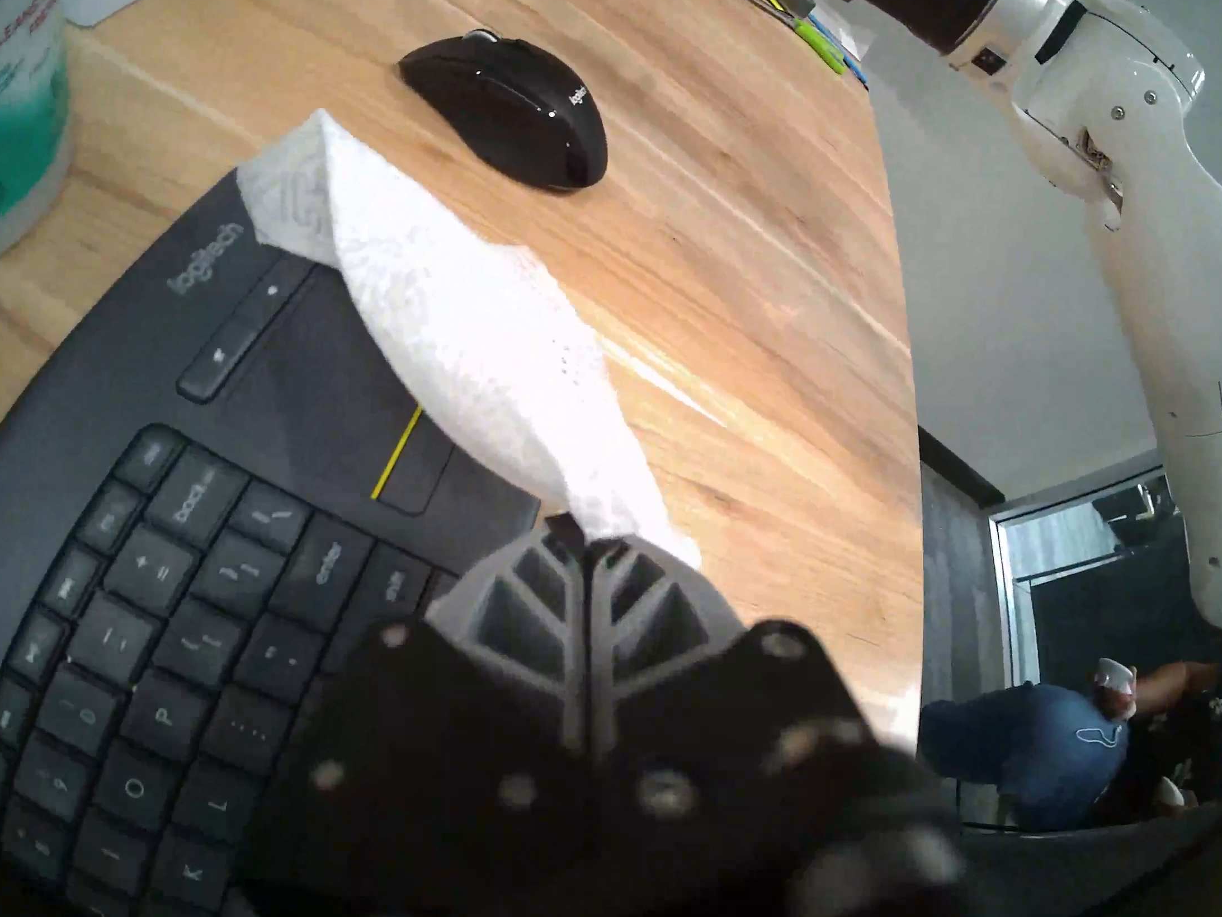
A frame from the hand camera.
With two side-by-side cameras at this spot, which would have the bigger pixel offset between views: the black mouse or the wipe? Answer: The wipe.
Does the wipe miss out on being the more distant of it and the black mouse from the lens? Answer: Yes.
